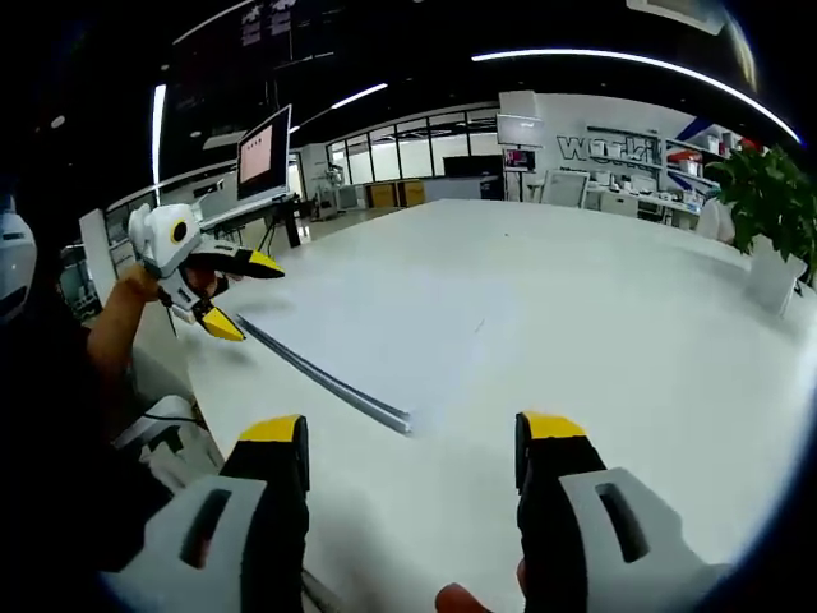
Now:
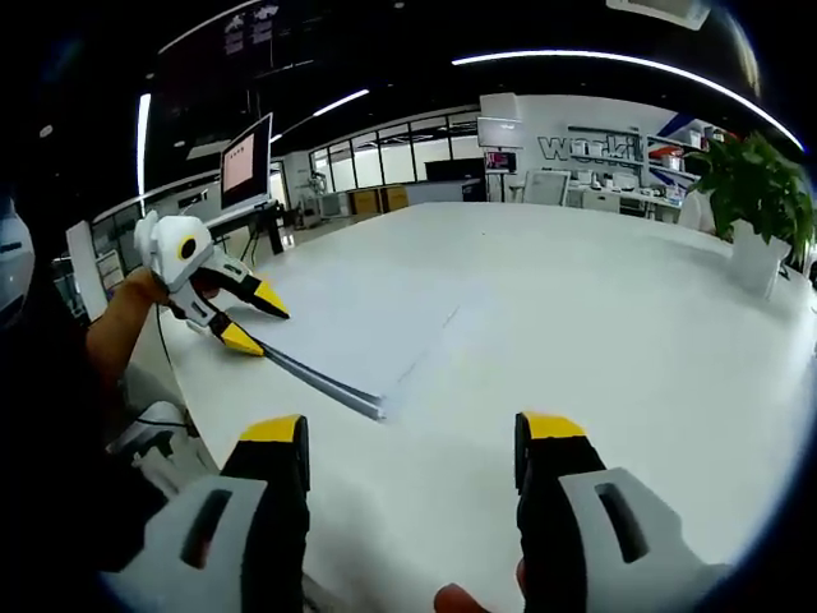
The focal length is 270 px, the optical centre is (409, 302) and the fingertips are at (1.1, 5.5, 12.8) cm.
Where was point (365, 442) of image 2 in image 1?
[372, 446]
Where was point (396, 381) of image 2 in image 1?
[413, 388]
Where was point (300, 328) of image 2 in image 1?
[315, 326]
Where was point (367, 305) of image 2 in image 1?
[386, 307]
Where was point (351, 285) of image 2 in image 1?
[370, 284]
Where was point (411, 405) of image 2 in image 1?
[427, 413]
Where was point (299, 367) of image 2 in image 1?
[306, 365]
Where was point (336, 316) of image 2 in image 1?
[353, 315]
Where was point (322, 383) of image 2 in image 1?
[329, 383]
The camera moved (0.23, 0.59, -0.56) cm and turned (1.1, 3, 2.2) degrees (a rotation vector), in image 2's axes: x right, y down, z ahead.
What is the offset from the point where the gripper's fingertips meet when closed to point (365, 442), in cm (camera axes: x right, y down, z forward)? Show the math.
Match in image 1: (372, 446)
Lens distortion: too large to triangulate
Depth by eye ≈ 15.1 cm
Right of the camera ≈ -2.8 cm
Down from the camera ≈ 8.8 cm
From the fingertips = (right, down, depth) - fingertips = (-2.8, 8.8, 15.1) - (1.1, 5.5, 12.8) = (-3.9, 3.3, 2.3) cm
Would closing now pinch that exact spot? no
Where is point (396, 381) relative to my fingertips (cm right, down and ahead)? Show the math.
Match in image 1: (413, 388)
Lens distortion: too large to triangulate
Depth by eye ≈ 17.5 cm
Right of the camera ≈ -0.9 cm
Down from the camera ≈ 5.3 cm
From the fingertips = (right, down, depth) - fingertips = (-0.9, 5.3, 17.5) - (1.1, 5.5, 12.8) = (-2.0, -0.2, 4.7) cm
Would closing now pinch that exact spot? no
